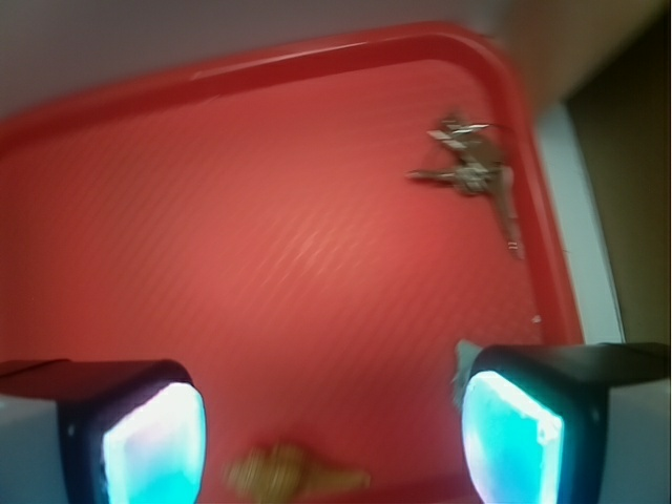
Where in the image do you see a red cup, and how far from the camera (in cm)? No red cup in view, so I can't say.
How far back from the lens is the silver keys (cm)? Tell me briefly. It's 21.9 cm away.
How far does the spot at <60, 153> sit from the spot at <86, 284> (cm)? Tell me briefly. About 10.1 cm apart.
